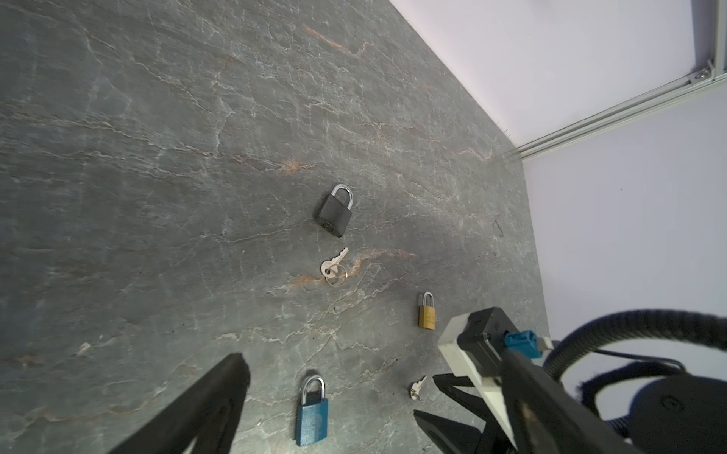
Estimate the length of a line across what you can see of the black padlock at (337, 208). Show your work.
Physical size: about 3.2 cm
Edges: (324, 200), (350, 217)
Apparent size = sqrt((350 - 324)^2 + (217 - 200)^2) = 31 px
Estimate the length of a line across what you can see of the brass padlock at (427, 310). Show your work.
Physical size: about 4.5 cm
Edges: (427, 291), (427, 328)
Apparent size = 328 - 291 = 37 px
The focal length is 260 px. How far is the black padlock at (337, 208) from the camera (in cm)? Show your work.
Depth = focal length * physical size / apparent size = 260 * 3.2 / 31 = 26.8 cm
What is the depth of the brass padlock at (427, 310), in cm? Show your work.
Depth = focal length * physical size / apparent size = 260 * 4.5 / 37 = 31.6 cm
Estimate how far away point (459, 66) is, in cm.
57.4
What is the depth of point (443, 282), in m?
0.366
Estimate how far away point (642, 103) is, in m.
0.623
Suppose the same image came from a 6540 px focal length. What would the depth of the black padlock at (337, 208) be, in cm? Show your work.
Depth = focal length * physical size / apparent size = 6540 * 3.2 / 31 = 675.1 cm
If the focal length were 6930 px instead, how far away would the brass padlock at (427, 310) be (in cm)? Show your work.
Depth = focal length * physical size / apparent size = 6930 * 4.5 / 37 = 842.8 cm
